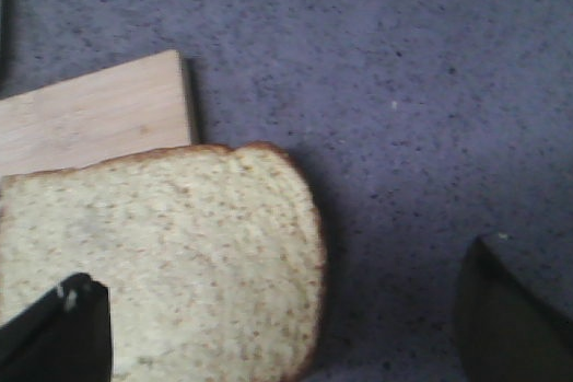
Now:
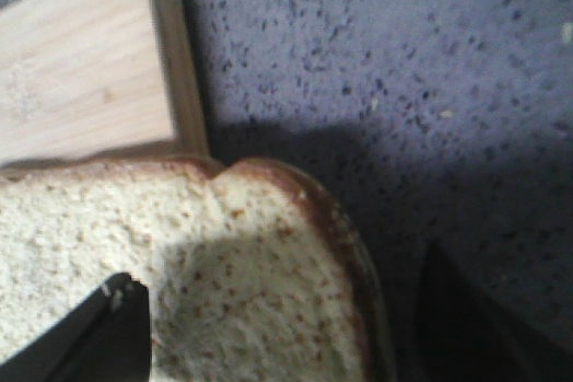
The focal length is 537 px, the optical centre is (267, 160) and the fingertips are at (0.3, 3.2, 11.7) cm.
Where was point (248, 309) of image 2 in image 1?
[253, 216]
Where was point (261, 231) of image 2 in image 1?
[262, 175]
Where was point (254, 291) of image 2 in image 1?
[256, 206]
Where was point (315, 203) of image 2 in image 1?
[291, 160]
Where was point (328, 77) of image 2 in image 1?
[280, 126]
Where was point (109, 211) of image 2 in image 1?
[161, 176]
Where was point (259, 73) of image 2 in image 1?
[238, 126]
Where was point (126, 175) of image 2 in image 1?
[176, 154]
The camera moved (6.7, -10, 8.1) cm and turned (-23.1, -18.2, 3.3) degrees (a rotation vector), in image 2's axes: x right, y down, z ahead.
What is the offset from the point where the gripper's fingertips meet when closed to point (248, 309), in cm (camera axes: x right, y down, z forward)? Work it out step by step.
Same point in image 1: (253, 216)
Lens distortion: small
Corrected for the turn = (253, 216) rotated by (23.1, 18.2, -3.3) degrees = (431, -15)
Shift in y = -15 - 309 = -324 px
Pixels from centre = -15 - 160 = -175 px
Depth = (focal length · move down - pixels from centre · move ahead) / shift = (537 · (-10) - (-175) · 8.1) / (-324) = (-5370 - (-1417.5)) / (-324) = -3952.5 / (-324) = 12.2 cm
Right of the camera = (x - centre x) · depth / focal length = (248 - 267) · 12.2 / 537 = -0.4 cm
Down from the camera = (y - centre y) · depth / focal length = (309 - 160) · 12.2 / 537 = 3.4 cm
Offset = (right, down, depth) - fingertips = (-0.4, 3.4, 12.2) - (0.3, 3.2, 11.7) = (-0.7, 0.2, 0.5) cm
If I closed now, would that point be between the fingertips? yes
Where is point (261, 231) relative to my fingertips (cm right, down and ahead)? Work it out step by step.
Same point in image 1: (262, 175)
Lens distortion: small
Corrected for the turn = (262, 175) rotated by (23.1, 18.2, -3.3) degrees = (441, -64)
Shift in y = -64 - 231 = -295 px
Pixels from centre = -64 - 160 = -224 px
Depth = (focal length · move down - pixels from centre · move ahead) / shift = (537 · (-10) - (-224) · 8.1) / (-295) = (-5370 - (-1814.4)) / (-295) = -3555.6 / (-295) = 12.1 cm
Right of the camera = (x - centre x) · depth / focal length = (261 - 267) · 12.1 / 537 = -0.1 cm
Down from the camera = (y - centre y) · depth / focal length = (231 - 160) · 12.1 / 537 = 1.6 cm
Offset = (right, down, depth) - fingertips = (-0.1, 1.6, 12.1) - (0.3, 3.2, 11.7) = (-0.4, -1.6, 0.4) cm
If I closed now, would that point be between the fingertips? maybe
